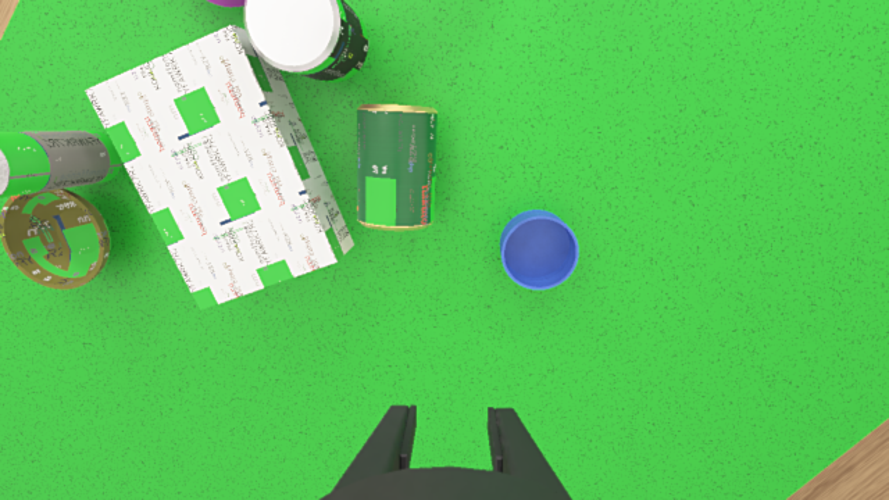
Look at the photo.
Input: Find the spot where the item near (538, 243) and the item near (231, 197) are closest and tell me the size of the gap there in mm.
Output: 156
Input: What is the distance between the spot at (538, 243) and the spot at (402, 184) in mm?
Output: 164
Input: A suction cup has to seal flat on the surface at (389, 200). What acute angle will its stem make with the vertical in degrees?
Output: 1
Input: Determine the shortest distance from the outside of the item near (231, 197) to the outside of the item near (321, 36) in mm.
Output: 22
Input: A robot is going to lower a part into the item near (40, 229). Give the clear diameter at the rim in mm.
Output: 100
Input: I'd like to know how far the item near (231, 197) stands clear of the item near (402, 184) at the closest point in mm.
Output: 27
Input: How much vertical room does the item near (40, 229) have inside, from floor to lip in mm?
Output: 35
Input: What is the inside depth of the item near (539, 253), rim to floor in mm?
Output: 31
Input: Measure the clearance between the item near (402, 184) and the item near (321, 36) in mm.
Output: 32
